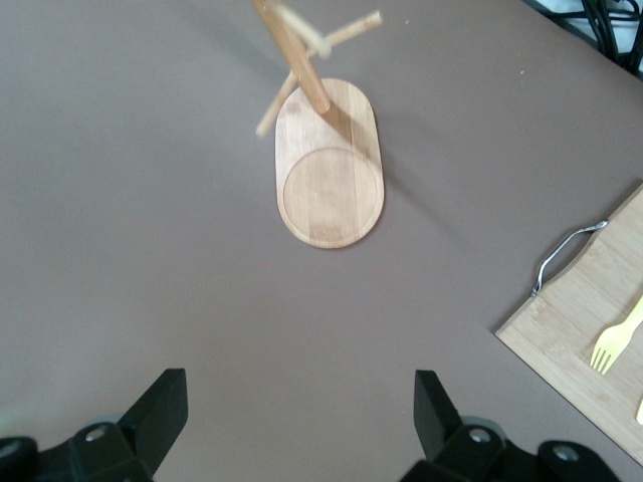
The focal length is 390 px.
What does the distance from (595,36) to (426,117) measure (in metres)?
0.209

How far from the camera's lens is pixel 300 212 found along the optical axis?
502 millimetres

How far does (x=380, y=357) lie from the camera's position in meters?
0.484

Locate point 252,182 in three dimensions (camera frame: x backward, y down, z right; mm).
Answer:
(-526, -85, -97)

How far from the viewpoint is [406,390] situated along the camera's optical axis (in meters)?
0.476

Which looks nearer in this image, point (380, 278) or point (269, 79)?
point (380, 278)

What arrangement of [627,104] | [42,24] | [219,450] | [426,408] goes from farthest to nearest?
[42,24], [219,450], [627,104], [426,408]

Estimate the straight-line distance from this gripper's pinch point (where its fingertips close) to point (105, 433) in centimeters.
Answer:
7.8

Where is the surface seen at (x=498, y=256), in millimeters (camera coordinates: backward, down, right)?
(-462, 13, 207)

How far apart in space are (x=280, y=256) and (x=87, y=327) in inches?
12.35

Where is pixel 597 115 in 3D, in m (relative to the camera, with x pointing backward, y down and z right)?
(-0.447, -0.150, 0.315)

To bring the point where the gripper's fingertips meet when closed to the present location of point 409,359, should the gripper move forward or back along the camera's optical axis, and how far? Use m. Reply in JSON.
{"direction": "forward", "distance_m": 0.313}

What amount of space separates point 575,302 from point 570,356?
0.060m

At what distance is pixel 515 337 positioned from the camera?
439 mm

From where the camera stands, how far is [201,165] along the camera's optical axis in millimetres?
542

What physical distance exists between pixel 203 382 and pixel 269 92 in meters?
0.404

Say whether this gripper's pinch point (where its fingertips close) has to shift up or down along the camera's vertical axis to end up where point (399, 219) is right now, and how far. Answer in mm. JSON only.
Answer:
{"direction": "up", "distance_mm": 94}

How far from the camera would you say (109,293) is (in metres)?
0.562

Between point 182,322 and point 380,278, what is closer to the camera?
point 380,278

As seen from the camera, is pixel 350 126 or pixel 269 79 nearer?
pixel 350 126

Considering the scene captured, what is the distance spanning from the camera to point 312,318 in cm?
50.2

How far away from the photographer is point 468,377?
0.463m

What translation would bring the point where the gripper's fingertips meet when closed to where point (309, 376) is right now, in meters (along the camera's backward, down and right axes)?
(-0.336, 0.106, -0.009)

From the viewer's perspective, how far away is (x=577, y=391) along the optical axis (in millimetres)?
425

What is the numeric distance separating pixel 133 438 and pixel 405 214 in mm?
415

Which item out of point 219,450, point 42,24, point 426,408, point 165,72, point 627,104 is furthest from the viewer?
point 42,24

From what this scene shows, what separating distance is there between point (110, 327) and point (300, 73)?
443mm
